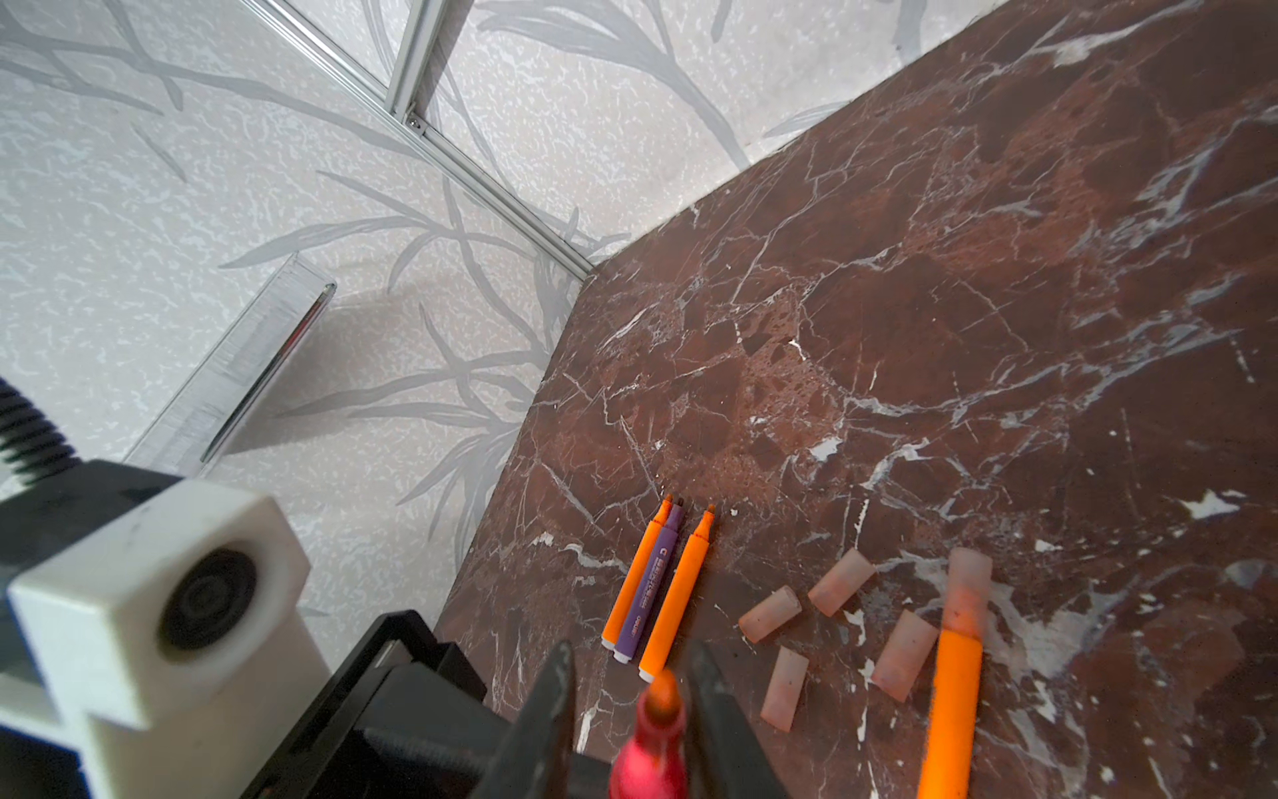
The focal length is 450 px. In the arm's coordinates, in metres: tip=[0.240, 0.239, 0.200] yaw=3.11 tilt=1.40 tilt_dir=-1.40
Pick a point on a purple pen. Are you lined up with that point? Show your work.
Purple pen: pixel (663, 550)
Going straight down, the gripper lands at: (961, 781)
Gap right in the picture ≈ -0.139 m
Gap up in the picture ≈ 0.155 m
Picture right, in the arm's axes = (cos(yaw), sin(yaw)) = (cos(3.11), sin(3.11)) = (-1.000, 0.032)
Picture up, in the arm's axes = (-sin(yaw), cos(yaw)) = (-0.032, -1.000)
Move = gap right × picture right + gap up × picture up = -0.139 × (-1.000, 0.032) + 0.155 × (-0.032, -1.000) = (0.134, -0.159) m
Target = tip + move = (0.240, 0.239) + (0.134, -0.159) = (0.374, 0.080) m
Length of the move = √(0.134² + (-0.159)²) = 0.208 m
Lined up (within 0.02 m)? 0.208 ≥ 0.02, so no
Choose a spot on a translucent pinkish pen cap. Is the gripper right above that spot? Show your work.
Translucent pinkish pen cap: pixel (849, 572)
Going straight down, the gripper lands at: (961, 781)
Gap right in the picture ≈ -0.011 m
Gap up in the picture ≈ 0.085 m
Picture right, in the arm's axes = (cos(yaw), sin(yaw)) = (cos(3.11), sin(3.11)) = (-1.000, 0.032)
Picture up, in the arm's axes = (-sin(yaw), cos(yaw)) = (-0.032, -1.000)
Move = gap right × picture right + gap up × picture up = -0.011 × (-1.000, 0.032) + 0.085 × (-0.032, -1.000) = (0.008, -0.085) m
Target = tip + move = (0.240, 0.239) + (0.008, -0.085) = (0.248, 0.154) m
Length of the move = √(0.008² + (-0.085)²) = 0.085 m
Lined up (within 0.02 m)? 0.085 ≥ 0.02, so no
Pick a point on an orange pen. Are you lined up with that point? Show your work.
Orange pen: pixel (610, 636)
Going straight down, the gripper lands at: (961, 781)
Gap right in the picture ≈ -0.200 m
Gap up in the picture ≈ 0.111 m
Picture right, in the arm's axes = (cos(yaw), sin(yaw)) = (cos(3.11), sin(3.11)) = (-1.000, 0.032)
Picture up, in the arm's axes = (-sin(yaw), cos(yaw)) = (-0.032, -1.000)
Move = gap right × picture right + gap up × picture up = -0.200 × (-1.000, 0.032) + 0.111 × (-0.032, -1.000) = (0.196, -0.117) m
Target = tip + move = (0.240, 0.239) + (0.196, -0.117) = (0.436, 0.122) m
Length of the move = √(0.196² + (-0.117)²) = 0.228 m
Lined up (within 0.02 m)? 0.228 ≥ 0.02, so no
